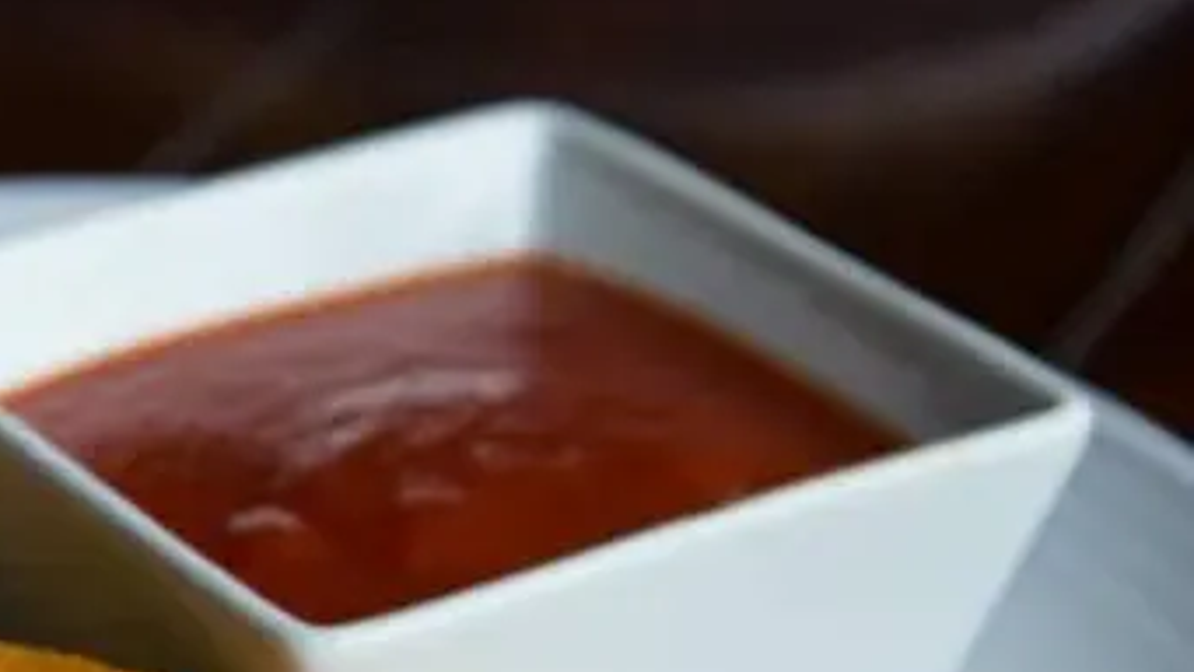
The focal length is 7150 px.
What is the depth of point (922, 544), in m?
0.657
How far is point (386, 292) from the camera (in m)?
0.708
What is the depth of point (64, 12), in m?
0.882
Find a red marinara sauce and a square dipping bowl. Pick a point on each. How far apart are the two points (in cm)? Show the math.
Red marinara sauce: pixel (442, 428), depth ≈ 67.9 cm
Square dipping bowl: pixel (561, 656), depth ≈ 64.4 cm
Offset across the image ≈ 2.3 cm
Depth offset = 67.9 - 64.4 = 3.5 cm
Total distance = √(offset across the image² + depth offset²) = √(2.3² + 3.5²) = 4.2 cm
